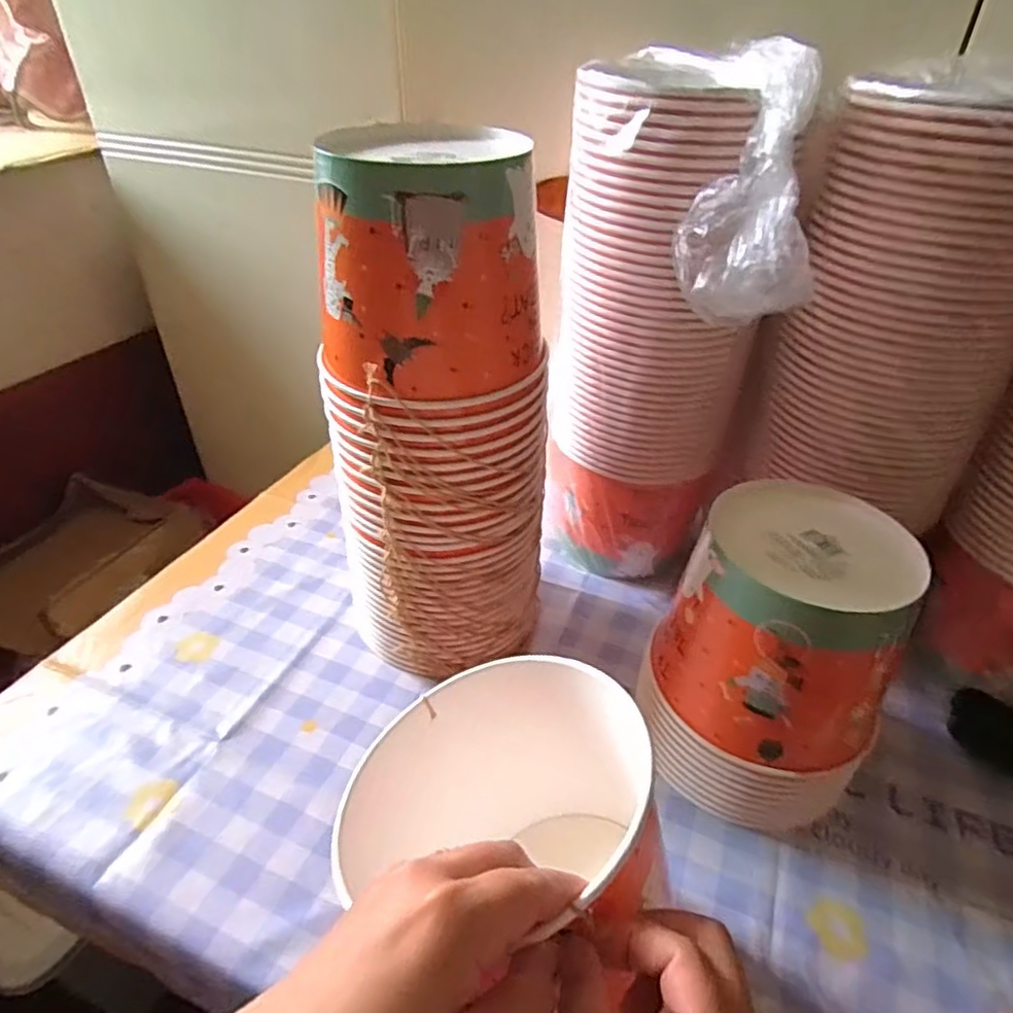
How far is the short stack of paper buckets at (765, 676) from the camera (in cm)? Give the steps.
Endpoints: (834, 490), (718, 817)
True size: about 24.4 cm
Apparent size = sqrt((834 - 718)^2 + (817 - 490)^2) = 347 px
Focal length: about 650 px
Distance from the camera = focal length * true size / apparent size = 650 * 24.4 / 347 = 45.7 cm
